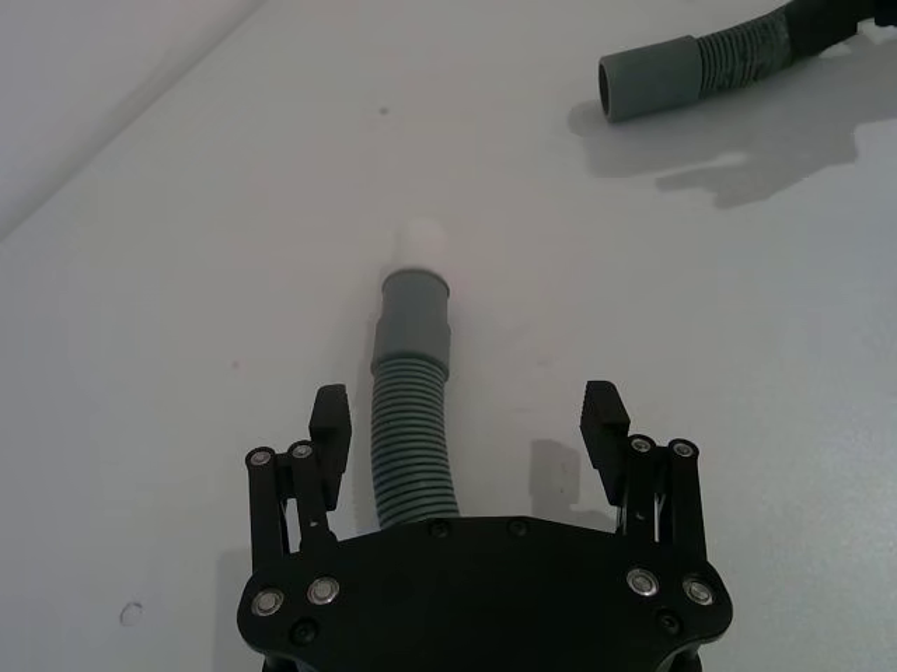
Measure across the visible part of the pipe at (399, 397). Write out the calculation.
Real size ≈ 2.7 cm
Opposite edges: (372, 399), (444, 396)
Size in pixels = sqrt((444 - 372)^2 + (399 - 396)^2) = 72 px
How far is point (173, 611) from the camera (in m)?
0.21
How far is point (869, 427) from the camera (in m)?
0.18
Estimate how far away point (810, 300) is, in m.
0.21
